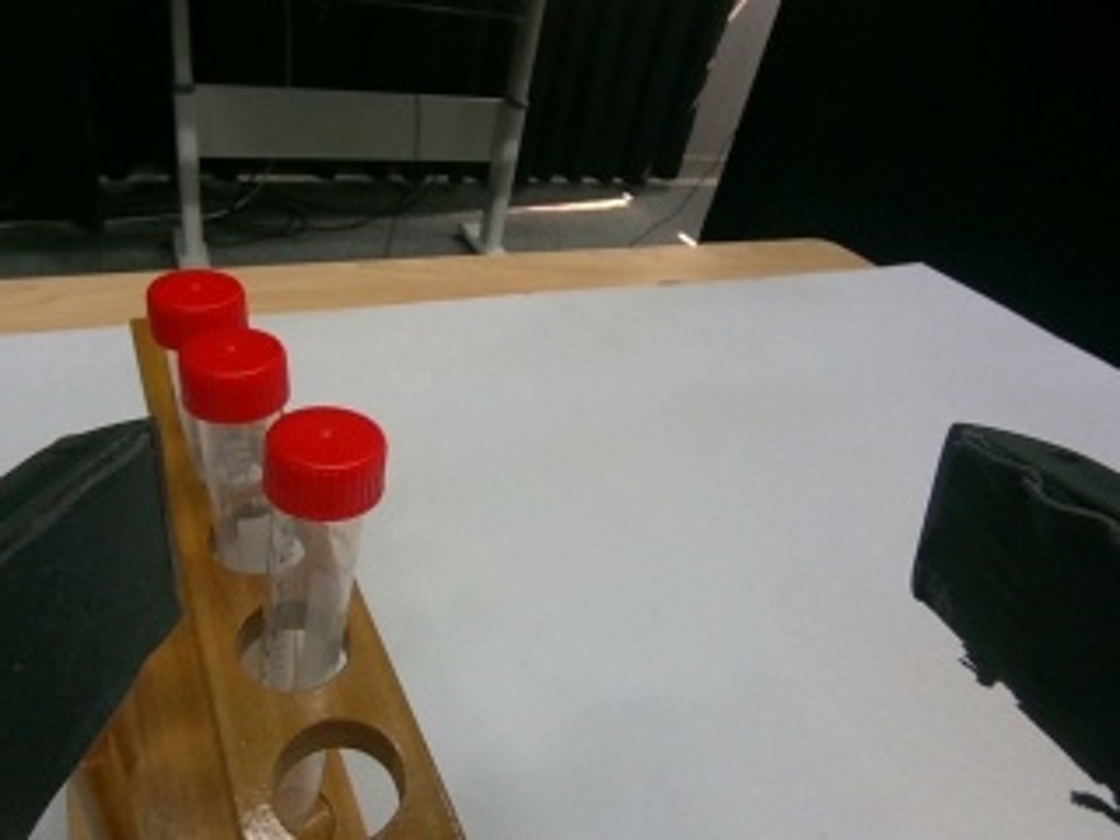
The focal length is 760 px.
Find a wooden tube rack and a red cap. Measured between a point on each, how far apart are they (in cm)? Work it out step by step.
Wooden tube rack: at (208, 736), depth ≈ 14.3 cm
Red cap: at (327, 442), depth ≈ 12.9 cm
Difference in the image plane ≈ 6.2 cm
Depth difference = 14.3 − 12.9 = 1.4 cm
Total distance = √(difference in the image plane² + depth difference²) = √(6.2² + 1.4²) = 6.4 cm
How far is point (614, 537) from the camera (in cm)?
31.8
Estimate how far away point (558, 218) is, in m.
2.325
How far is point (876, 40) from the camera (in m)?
1.205
